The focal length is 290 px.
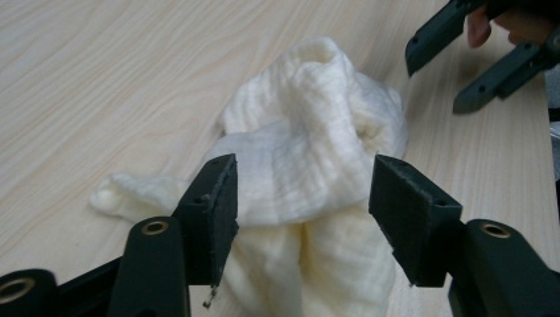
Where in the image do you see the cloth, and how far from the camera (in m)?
(311, 132), 0.120 m

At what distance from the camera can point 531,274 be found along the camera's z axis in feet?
0.171

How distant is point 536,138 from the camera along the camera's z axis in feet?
0.694

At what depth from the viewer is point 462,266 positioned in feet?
0.212

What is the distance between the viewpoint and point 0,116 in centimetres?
17.3

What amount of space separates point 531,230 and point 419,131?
88mm

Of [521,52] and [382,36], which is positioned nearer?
[521,52]

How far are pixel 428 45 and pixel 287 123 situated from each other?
0.098 meters

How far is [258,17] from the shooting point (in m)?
0.249

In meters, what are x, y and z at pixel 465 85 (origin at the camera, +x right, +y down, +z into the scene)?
(0.152, -0.060, 0.233)

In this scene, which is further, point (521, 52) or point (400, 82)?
point (400, 82)

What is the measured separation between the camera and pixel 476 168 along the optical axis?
19.1 cm

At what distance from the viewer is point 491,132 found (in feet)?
0.687

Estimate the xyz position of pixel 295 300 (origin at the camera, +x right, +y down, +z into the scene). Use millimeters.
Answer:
(7, 63, 127)

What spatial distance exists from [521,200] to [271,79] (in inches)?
6.92

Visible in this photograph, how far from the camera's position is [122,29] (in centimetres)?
22.4

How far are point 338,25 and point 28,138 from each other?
0.800ft

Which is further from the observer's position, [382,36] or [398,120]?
[382,36]
